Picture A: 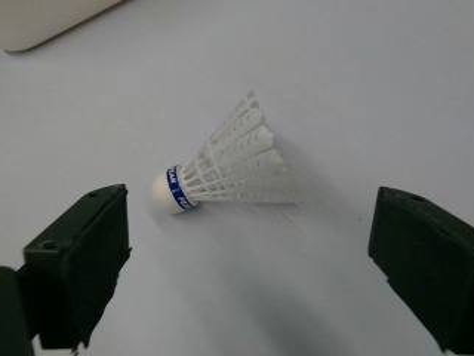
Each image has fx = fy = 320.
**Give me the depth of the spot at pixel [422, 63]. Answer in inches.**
9.7

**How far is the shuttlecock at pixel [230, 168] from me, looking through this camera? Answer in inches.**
6.3

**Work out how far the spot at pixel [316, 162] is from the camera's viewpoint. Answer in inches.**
7.9

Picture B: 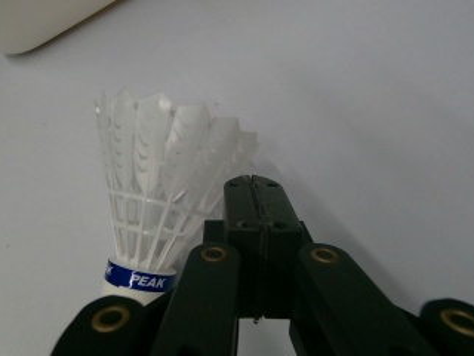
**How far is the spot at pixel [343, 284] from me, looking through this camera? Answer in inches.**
2.5

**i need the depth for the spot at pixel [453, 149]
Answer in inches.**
5.5

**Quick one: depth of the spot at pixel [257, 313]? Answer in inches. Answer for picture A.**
6.1

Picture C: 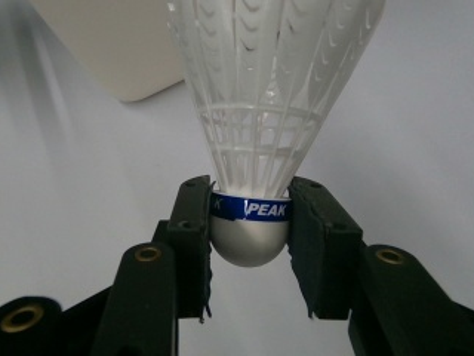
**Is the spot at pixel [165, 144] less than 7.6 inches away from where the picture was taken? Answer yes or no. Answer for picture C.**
no

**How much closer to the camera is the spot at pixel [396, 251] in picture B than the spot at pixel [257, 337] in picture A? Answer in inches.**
1.1

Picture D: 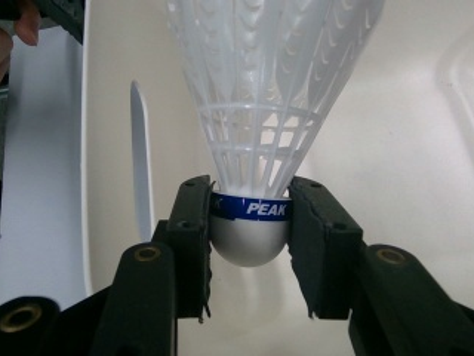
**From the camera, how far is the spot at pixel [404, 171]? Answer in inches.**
9.4

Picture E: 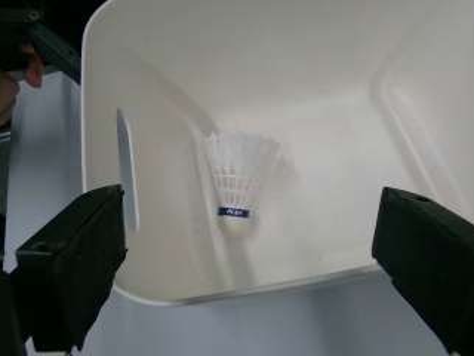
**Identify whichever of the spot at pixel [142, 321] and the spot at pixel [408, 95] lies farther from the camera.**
spot at pixel [408, 95]

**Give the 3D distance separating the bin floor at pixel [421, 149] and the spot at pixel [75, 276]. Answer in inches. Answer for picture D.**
10.8

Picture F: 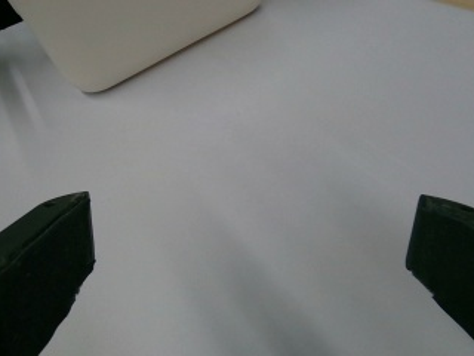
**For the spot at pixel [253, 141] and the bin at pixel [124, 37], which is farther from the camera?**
bin at pixel [124, 37]

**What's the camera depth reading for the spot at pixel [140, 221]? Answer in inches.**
8.7

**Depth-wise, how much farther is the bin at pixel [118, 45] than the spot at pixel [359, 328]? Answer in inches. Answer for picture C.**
6.1

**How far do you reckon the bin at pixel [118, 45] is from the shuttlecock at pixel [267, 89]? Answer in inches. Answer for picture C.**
7.4

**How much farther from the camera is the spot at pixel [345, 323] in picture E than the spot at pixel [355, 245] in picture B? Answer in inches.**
4.6

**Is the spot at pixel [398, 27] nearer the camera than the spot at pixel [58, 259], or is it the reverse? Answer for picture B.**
spot at pixel [58, 259]

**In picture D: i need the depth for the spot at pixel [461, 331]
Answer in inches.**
2.0

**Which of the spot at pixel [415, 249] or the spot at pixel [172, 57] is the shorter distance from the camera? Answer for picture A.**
spot at pixel [415, 249]

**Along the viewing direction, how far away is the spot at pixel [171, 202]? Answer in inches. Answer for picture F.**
8.9

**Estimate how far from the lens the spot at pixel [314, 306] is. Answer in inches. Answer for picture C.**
3.1

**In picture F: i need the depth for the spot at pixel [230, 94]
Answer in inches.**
11.5

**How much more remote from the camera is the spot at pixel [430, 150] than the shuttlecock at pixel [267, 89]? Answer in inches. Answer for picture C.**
6.8

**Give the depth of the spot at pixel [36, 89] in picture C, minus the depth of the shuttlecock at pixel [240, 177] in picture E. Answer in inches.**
2.3

